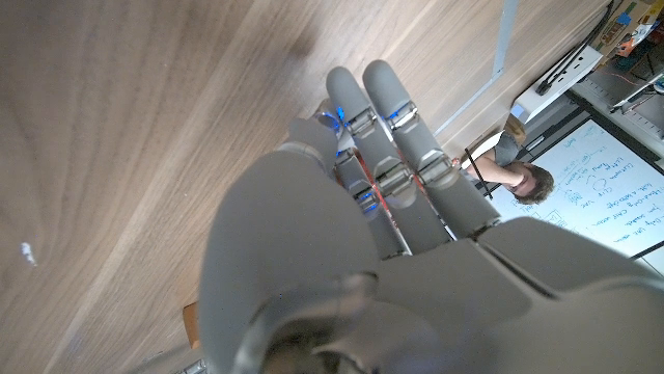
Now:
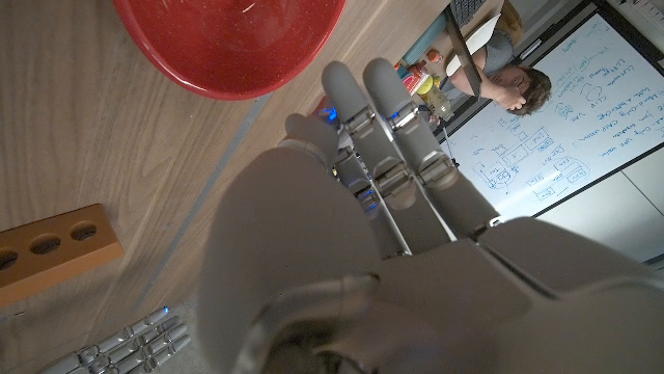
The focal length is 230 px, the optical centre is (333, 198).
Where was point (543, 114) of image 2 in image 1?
[553, 199]
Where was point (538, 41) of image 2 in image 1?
[541, 137]
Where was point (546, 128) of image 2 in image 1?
[558, 211]
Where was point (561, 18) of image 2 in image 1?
[559, 120]
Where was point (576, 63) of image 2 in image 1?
[578, 158]
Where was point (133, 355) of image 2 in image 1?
out of view
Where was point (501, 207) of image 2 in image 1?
hidden
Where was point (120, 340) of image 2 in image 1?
out of view
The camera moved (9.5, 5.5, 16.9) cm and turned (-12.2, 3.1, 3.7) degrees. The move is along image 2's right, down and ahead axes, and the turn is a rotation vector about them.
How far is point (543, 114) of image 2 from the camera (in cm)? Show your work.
Match in image 1: (553, 199)
Lens distortion: small, but non-square pixels can throw off triangulation
Estimated depth ≈ 150.5 cm
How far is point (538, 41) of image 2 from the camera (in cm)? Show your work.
Match in image 1: (541, 137)
Lens distortion: small, but non-square pixels can throw off triangulation
Estimated depth ≈ 146.8 cm
